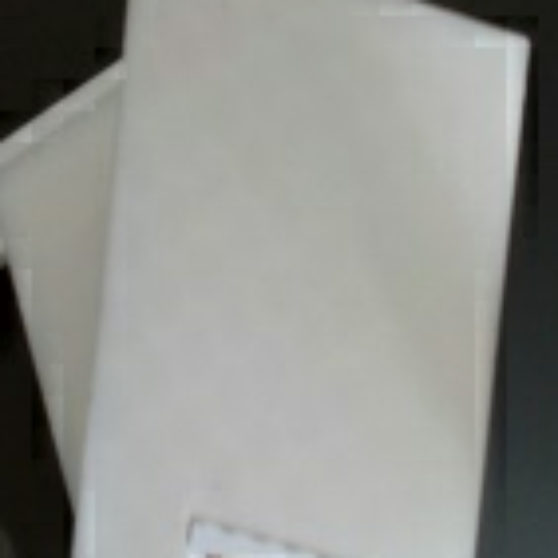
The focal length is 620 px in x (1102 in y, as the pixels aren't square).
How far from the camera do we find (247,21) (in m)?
0.086

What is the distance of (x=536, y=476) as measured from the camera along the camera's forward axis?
0.274m

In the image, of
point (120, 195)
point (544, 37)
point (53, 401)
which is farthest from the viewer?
point (544, 37)

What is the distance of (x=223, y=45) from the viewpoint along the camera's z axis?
8.6 cm

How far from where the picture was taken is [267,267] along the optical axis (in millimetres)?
88

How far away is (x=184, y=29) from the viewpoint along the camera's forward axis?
0.280ft

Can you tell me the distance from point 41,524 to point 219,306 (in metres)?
0.190

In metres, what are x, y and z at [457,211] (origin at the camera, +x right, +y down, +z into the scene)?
(0.026, -0.006, 0.090)

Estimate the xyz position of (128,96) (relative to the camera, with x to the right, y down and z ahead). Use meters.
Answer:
(-0.020, -0.014, 0.085)

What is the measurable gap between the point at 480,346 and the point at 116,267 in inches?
2.06

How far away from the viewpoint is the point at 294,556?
0.295 feet

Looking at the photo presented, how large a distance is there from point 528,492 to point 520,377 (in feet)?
0.094

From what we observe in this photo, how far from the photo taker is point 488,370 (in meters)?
0.091

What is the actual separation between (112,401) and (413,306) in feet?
0.141

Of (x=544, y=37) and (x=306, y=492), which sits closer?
(x=306, y=492)

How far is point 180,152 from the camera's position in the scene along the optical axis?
86 mm

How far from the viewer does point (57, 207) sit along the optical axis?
116 mm

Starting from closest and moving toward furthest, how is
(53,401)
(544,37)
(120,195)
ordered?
(120,195), (53,401), (544,37)

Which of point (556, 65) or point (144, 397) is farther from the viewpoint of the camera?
point (556, 65)

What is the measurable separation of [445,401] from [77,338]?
0.219 feet

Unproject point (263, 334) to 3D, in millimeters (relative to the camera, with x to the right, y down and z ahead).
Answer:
(-2, 4, 88)

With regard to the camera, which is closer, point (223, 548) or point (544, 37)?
point (223, 548)
